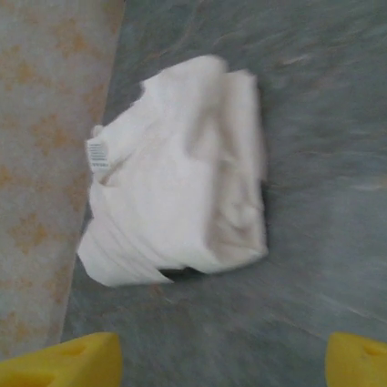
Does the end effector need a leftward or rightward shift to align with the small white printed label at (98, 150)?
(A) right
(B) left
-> (B)
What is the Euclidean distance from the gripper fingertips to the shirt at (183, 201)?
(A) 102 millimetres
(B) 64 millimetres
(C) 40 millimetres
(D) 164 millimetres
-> (D)
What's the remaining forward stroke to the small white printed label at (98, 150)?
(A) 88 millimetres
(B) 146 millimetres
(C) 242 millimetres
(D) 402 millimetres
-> (C)
